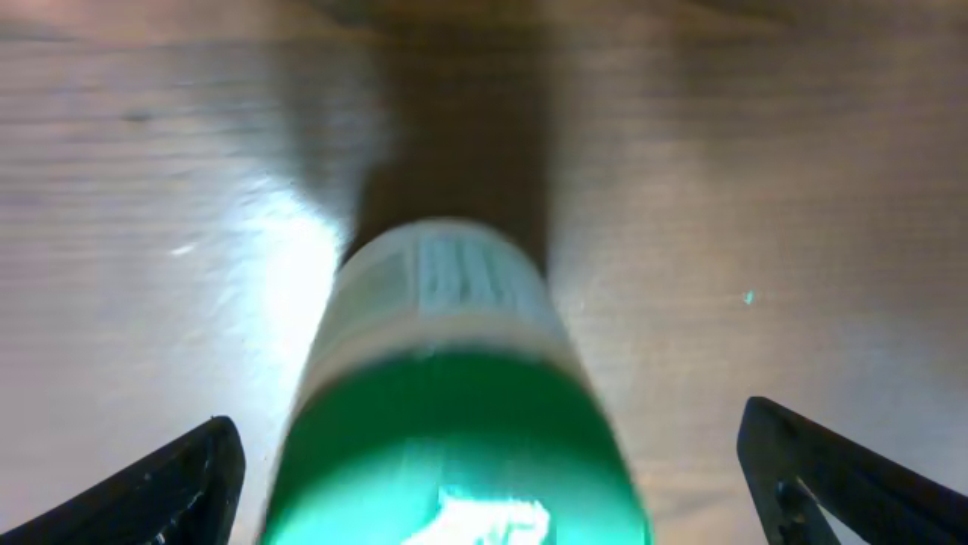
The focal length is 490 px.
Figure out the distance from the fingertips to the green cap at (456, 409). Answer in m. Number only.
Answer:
0.026
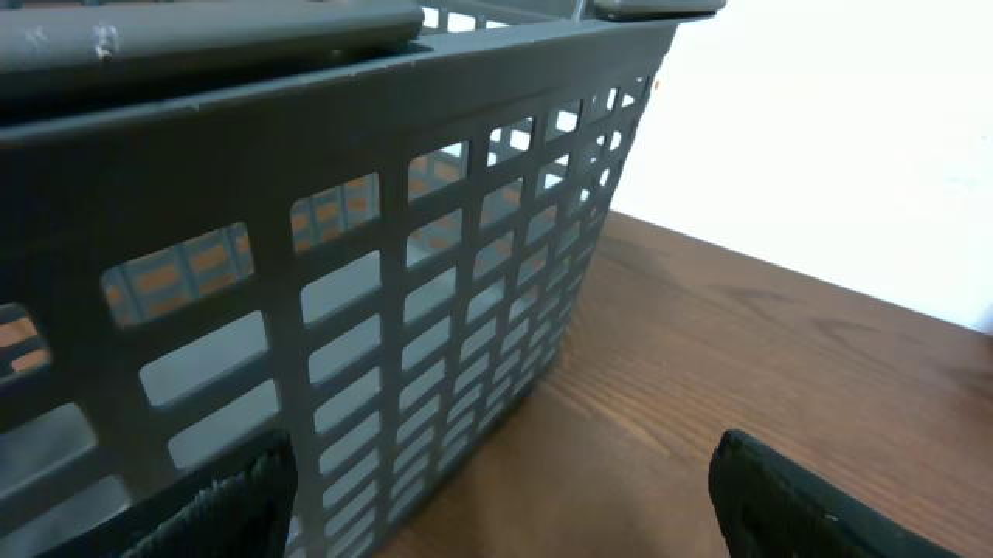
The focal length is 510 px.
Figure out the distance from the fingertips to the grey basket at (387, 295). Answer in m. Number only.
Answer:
0.070
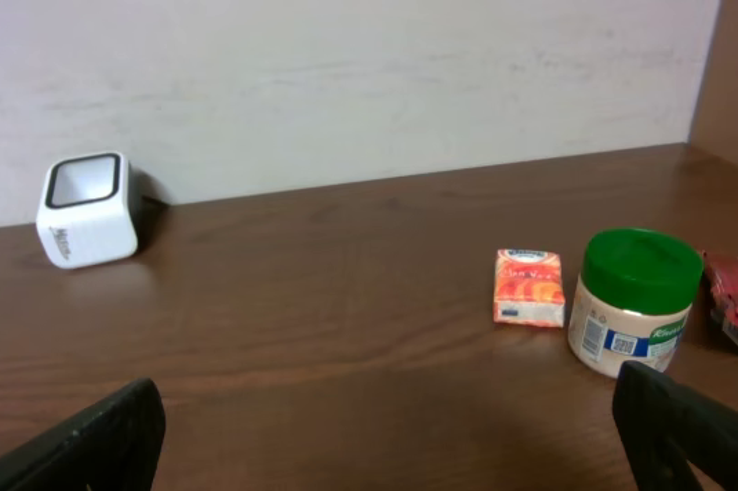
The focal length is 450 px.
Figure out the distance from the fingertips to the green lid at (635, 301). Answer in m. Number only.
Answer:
0.232
